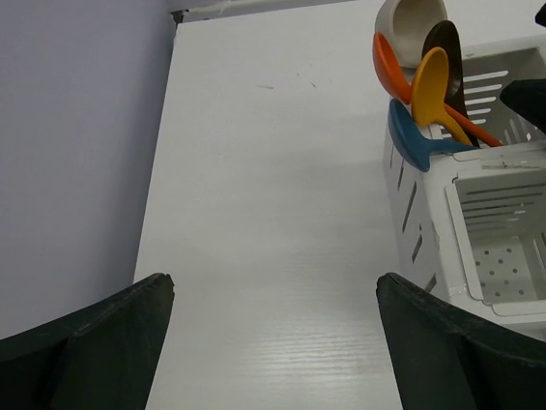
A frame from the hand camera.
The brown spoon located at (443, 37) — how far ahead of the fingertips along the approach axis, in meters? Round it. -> The gripper's remaining advance to be level with the brown spoon located at (443, 37) is 0.15 meters.
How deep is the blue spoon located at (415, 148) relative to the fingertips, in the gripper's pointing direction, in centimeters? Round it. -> The along-axis distance from the fingertips to the blue spoon located at (415, 148) works out to 7 centimeters.
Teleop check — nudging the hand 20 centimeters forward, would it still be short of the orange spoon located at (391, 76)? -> no
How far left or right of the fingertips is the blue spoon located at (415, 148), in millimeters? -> With respect to the gripper tips, the lateral displacement of the blue spoon located at (415, 148) is 70 millimeters right.
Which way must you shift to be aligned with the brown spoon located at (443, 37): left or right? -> In this image, the brown spoon located at (443, 37) sits on the gripper's right.
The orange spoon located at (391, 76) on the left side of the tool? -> no
